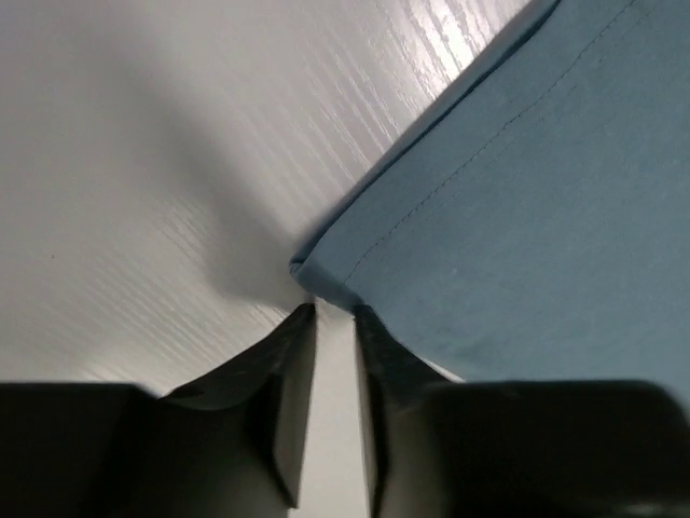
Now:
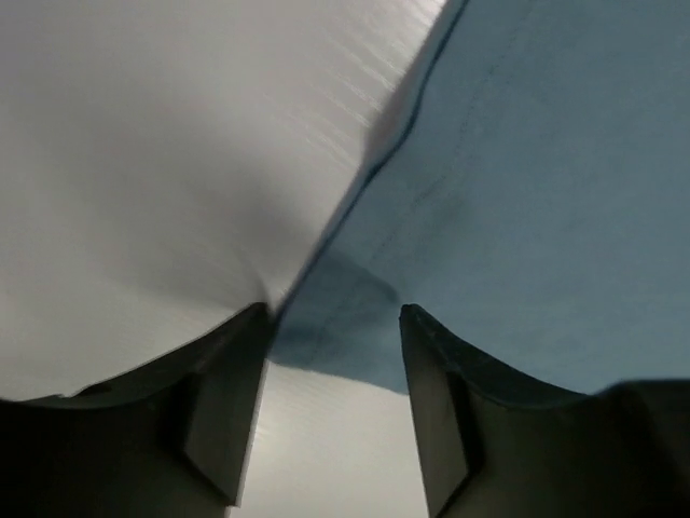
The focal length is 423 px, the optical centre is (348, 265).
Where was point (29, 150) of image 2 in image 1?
[144, 125]
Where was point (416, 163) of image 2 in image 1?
[488, 230]
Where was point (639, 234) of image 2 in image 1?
[627, 328]
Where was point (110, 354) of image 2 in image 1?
[134, 343]
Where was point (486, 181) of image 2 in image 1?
[535, 259]
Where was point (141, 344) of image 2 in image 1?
[171, 339]
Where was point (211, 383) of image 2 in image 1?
on the gripper
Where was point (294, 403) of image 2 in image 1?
hidden
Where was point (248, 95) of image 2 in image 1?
[375, 134]
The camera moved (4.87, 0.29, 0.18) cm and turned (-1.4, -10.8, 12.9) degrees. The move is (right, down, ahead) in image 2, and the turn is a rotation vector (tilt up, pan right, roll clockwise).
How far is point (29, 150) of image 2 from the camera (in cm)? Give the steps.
Same point in image 1: (144, 125)
Lens distortion: small
With the camera's turn undone = (144, 125) rotated by (1.4, 10.8, -12.9) degrees = (209, 162)
Parallax in x = 209 − 29 = 180 px
Pixels from centre = 209 − 348 = -139 px
Depth = (focal length × move right − pixels from centre × move ahead) ÷ parallax = (423 × 4.87 − (-139) × 0.18) ÷ 180 = (2060.01 − (-25.02)) ÷ 180 = 2085.03 ÷ 180 = 11.6 cm
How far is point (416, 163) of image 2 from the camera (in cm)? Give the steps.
Same point in image 1: (488, 230)
Lens distortion: small
With the camera's turn undone = (488, 230) rotated by (1.4, 10.8, -12.9) degrees = (569, 174)
Parallax in x = 569 − 416 = 153 px
Pixels from centre = 569 − 348 = 221 px
Depth = (focal length × move right − pixels from centre × move ahead) ÷ parallax = (423 × 4.87 − 221 × 0.18) ÷ 153 = (2060.01 − 39.78) ÷ 153 = 2020.23 ÷ 153 = 13.2 cm
